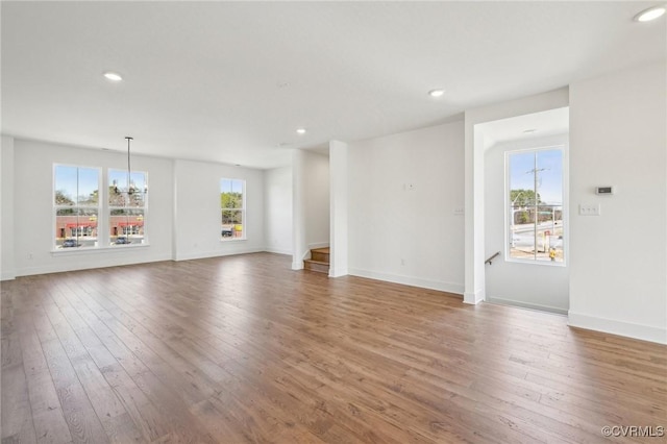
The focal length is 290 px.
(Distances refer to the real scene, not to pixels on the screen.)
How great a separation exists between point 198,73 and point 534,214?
5.92 metres

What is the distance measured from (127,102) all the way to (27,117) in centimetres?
198

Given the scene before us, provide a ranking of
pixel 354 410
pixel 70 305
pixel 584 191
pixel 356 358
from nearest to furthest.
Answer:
pixel 354 410, pixel 356 358, pixel 584 191, pixel 70 305

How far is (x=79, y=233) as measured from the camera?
6602mm

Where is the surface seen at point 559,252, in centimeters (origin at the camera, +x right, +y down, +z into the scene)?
(410, 56, 526)

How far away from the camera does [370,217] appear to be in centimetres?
584

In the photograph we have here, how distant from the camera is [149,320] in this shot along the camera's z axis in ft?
11.5

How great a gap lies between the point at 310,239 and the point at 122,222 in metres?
4.68

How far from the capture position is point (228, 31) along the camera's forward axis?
7.48 feet

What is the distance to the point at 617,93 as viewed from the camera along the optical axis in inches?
118

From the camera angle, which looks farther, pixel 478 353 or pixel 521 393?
pixel 478 353

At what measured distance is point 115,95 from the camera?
3.50 meters

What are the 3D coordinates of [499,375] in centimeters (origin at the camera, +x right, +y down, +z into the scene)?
(130, 121, 227)

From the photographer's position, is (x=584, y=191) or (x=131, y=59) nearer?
(x=131, y=59)

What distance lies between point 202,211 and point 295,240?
341 centimetres

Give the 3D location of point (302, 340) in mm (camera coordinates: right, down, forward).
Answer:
(-313, 1203, 2947)

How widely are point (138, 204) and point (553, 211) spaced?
932 cm

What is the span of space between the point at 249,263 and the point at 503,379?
647cm

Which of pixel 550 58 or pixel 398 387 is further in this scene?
pixel 550 58

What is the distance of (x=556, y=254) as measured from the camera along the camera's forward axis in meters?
5.29

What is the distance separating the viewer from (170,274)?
20.3 ft

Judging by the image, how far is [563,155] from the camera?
16.6 ft

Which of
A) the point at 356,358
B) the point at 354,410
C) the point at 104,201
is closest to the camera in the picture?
the point at 354,410
